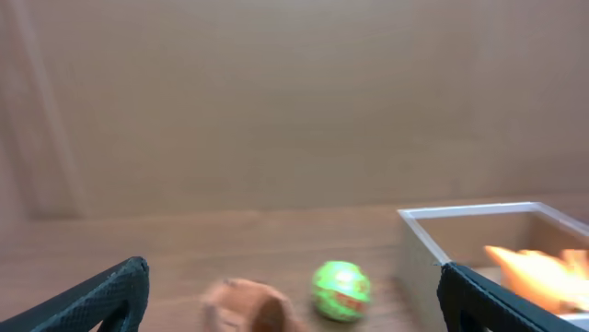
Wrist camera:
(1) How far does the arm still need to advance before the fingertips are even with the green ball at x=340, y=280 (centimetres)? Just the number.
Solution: 17.3
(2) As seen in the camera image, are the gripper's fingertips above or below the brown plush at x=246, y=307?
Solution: Above
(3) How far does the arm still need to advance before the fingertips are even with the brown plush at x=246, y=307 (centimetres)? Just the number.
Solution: 9.6
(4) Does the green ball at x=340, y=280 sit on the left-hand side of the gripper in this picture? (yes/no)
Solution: No
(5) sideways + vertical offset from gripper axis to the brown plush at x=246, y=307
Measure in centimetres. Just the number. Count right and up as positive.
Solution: (-4.0, -13.7)
